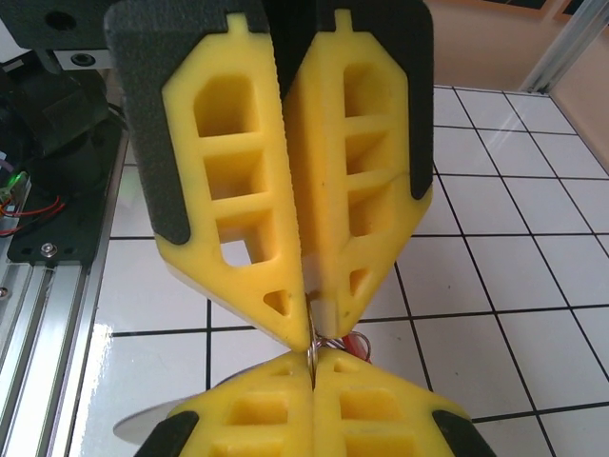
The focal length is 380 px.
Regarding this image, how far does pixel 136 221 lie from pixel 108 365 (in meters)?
0.146

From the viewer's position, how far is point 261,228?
0.077 metres

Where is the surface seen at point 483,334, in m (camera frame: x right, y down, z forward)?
(0.187, 0.106, 0.388)

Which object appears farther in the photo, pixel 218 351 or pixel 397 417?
pixel 218 351

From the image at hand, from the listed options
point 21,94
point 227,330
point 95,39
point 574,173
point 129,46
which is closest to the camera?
point 129,46

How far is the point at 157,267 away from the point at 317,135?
333mm

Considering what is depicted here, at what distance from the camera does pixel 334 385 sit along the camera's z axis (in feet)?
0.236

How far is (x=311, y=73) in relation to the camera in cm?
7.0

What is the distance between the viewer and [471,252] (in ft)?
1.465

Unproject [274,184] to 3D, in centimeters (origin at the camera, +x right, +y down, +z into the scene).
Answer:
(-0.5, -0.9, 6.9)

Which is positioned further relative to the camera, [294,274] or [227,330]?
[227,330]

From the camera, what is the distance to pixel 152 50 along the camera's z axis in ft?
0.192

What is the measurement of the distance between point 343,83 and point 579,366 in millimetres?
453

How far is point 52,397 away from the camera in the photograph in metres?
0.291

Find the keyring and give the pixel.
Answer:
(313, 345)

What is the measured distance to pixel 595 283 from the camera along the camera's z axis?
1.489 ft

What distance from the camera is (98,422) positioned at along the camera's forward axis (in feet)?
0.942

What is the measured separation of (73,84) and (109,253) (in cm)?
15.5
